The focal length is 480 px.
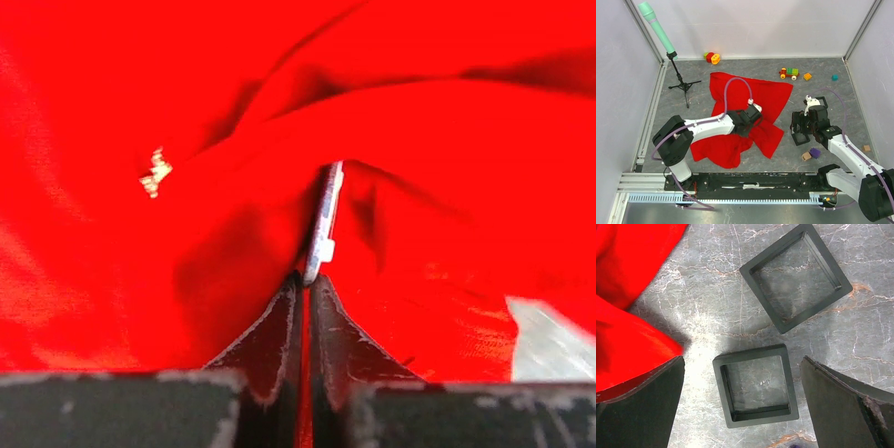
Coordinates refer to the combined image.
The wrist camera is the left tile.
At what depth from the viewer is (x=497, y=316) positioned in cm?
15.9

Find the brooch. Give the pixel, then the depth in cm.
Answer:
(156,173), 15.8 cm

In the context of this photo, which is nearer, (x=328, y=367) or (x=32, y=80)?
(x=328, y=367)

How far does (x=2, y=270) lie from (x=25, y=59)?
3.26 inches

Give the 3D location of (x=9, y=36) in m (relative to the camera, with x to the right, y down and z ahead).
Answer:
(-0.085, -0.055, 0.143)

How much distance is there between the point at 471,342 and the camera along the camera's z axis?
0.164m

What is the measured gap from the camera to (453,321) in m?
0.161

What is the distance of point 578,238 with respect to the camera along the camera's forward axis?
0.139 meters

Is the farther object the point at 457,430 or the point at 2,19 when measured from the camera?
the point at 2,19

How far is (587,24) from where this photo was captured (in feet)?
0.389

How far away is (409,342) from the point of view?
0.548ft

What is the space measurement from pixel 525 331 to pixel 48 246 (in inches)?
6.90

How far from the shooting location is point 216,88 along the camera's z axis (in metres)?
0.142

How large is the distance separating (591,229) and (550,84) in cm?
4.4

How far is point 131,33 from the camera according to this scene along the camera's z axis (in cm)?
13.9

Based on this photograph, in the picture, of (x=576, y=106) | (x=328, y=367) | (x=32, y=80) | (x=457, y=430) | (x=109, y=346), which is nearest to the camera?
(x=457, y=430)

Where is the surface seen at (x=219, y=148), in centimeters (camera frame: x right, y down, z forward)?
(-2.3, -2.2, 14.2)
